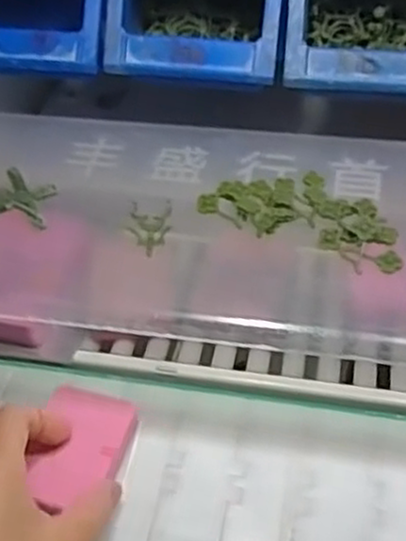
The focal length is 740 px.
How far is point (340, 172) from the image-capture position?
465mm

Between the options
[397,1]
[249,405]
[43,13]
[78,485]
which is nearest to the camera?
[78,485]

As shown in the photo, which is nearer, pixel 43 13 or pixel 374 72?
pixel 374 72

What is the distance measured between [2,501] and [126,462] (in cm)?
10.0

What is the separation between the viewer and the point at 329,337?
500mm

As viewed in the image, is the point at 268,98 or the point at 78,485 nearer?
the point at 78,485

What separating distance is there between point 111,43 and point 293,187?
0.561 ft

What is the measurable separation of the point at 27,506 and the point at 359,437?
192mm

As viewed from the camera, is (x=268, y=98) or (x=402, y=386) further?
(x=268, y=98)

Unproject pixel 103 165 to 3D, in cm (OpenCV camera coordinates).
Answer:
(-6.6, -7.0, 48.5)

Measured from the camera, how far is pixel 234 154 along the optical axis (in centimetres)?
48.5

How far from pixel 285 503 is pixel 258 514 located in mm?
16

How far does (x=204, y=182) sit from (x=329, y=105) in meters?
0.27

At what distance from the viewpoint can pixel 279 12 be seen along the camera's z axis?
482 mm

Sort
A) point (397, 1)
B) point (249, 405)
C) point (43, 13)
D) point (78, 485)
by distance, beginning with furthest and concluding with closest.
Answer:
point (43, 13) → point (397, 1) → point (249, 405) → point (78, 485)

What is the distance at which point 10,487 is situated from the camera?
14.00 inches

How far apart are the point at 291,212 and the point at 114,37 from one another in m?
0.18

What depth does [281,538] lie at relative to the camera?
40.5 cm

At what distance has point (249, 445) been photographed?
0.44m

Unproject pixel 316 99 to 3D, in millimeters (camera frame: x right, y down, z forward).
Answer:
(108, -164, 691)

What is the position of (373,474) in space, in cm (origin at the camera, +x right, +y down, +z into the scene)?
(9.6, 11.4, 42.5)

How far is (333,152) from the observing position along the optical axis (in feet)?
1.58

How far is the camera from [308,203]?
0.44 meters
